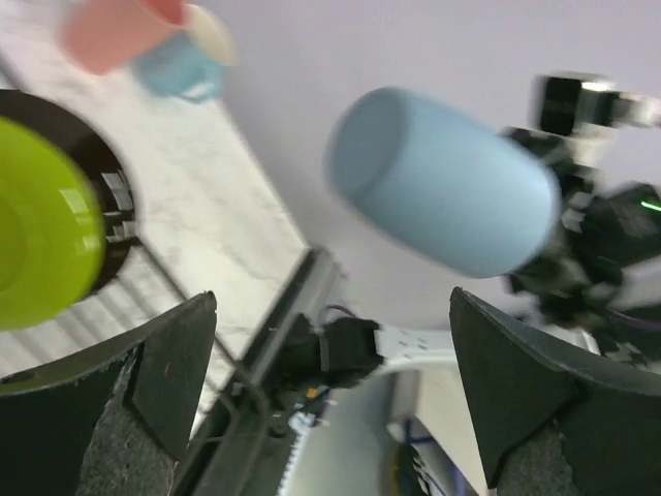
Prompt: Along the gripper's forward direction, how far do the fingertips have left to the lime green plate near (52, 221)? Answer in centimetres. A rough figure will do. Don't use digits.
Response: Ten centimetres.

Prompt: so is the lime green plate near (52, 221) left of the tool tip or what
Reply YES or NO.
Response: YES.

